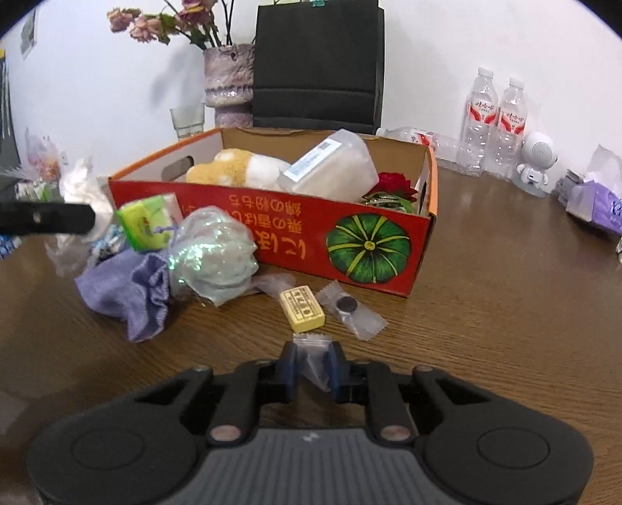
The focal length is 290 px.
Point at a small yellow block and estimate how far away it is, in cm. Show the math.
Pixel: (303, 311)
Edges: (286, 316), (317, 302)
Size in pixels = √((317 − 286)² + (316 − 302)²) = 34 px
Real size ≈ 2.3 cm
Depth = focal length × real size ÷ size in pixels = 290 × 2.3 ÷ 34 = 19.6 cm
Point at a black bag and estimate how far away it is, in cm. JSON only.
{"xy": [318, 58], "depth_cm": 42.6}
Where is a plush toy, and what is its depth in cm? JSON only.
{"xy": [234, 167], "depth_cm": 31.3}
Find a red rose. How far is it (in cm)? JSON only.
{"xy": [393, 183], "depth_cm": 28.3}
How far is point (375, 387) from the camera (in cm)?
8.0
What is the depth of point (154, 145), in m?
0.82
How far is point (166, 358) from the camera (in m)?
0.17
